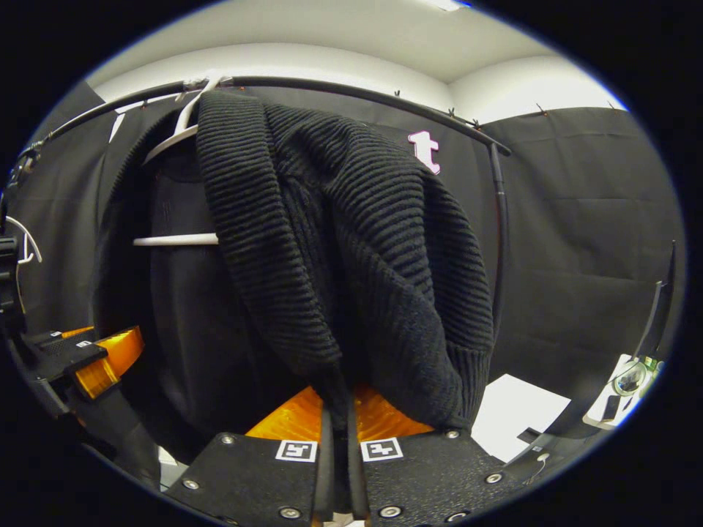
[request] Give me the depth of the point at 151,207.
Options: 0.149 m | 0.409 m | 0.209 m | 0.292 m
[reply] 0.149 m
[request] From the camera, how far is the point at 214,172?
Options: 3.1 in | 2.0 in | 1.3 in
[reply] 3.1 in
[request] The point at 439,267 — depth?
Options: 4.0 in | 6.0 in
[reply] 4.0 in
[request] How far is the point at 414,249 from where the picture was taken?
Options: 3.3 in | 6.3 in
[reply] 3.3 in
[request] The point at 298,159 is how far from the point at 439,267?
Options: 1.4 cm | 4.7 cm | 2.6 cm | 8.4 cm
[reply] 8.4 cm
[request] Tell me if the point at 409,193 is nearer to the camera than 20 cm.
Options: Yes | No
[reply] Yes
